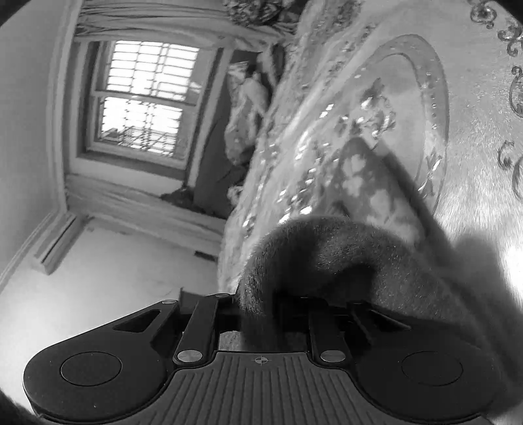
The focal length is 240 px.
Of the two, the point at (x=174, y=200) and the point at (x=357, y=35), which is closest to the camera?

point at (x=357, y=35)

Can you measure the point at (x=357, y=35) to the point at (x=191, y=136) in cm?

211.0

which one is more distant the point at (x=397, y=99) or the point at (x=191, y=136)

point at (x=191, y=136)

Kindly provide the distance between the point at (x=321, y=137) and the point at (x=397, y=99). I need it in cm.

18.7

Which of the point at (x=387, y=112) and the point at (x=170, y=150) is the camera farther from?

point at (x=170, y=150)

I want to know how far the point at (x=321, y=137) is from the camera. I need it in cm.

38.2

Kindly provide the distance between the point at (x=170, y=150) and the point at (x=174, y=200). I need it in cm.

56.6

